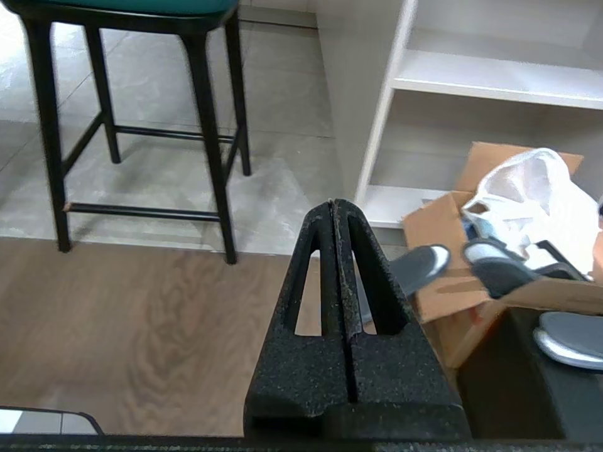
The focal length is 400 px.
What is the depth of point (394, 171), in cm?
115.7
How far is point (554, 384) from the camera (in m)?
0.555
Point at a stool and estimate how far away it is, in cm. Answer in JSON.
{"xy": [187, 24], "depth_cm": 64.4}
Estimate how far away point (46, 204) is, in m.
1.075
